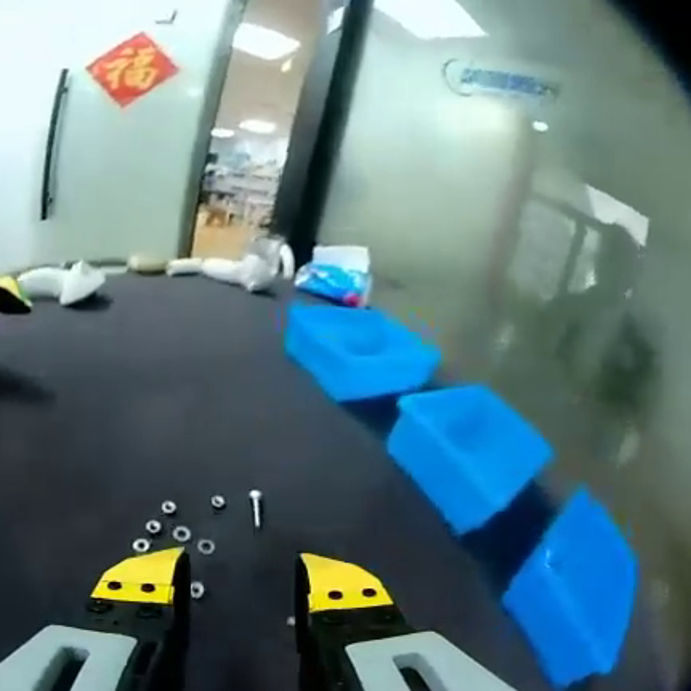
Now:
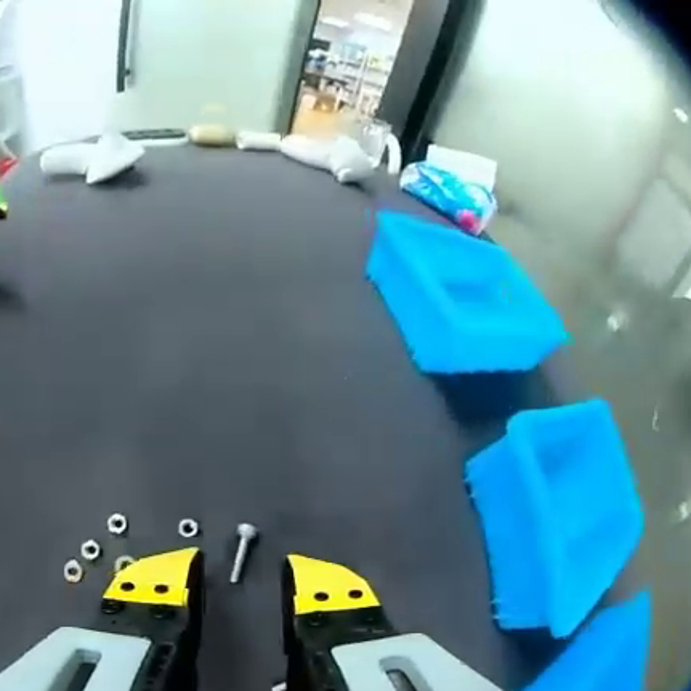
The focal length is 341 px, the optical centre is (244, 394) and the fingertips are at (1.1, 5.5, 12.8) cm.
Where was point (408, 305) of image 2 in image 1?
[318, 362]
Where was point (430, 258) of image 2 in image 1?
[329, 329]
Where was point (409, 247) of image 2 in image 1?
[313, 324]
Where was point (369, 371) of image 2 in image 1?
[302, 408]
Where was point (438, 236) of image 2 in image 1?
[333, 313]
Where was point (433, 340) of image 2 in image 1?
[340, 379]
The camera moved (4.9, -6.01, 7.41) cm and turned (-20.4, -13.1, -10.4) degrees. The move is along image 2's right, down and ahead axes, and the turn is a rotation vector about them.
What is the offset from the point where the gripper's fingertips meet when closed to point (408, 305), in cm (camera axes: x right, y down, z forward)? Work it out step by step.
Match in image 1: (318, 362)
Lens distortion: too large to triangulate
Depth by eye ≈ 21.0 cm
Right of the camera ≈ 11.2 cm
Down from the camera ≈ -6.1 cm
From the fingertips = (right, down, depth) − fingertips = (11.2, -6.1, 21.0) − (1.1, 5.5, 12.8) = (10.1, -11.6, 8.2) cm
Would closing now pinch that exact spot? no
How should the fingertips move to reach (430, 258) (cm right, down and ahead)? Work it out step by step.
Match in image 1: (329, 329)
Lens distortion: too large to triangulate
Depth by eye ≈ 24.1 cm
Right of the camera ≈ 15.7 cm
Down from the camera ≈ -11.5 cm
From the fingertips = (right, down, depth) − fingertips = (15.7, -11.5, 24.1) − (1.1, 5.5, 12.8) = (14.6, -17.0, 11.3) cm
Would closing now pinch that exact spot? no
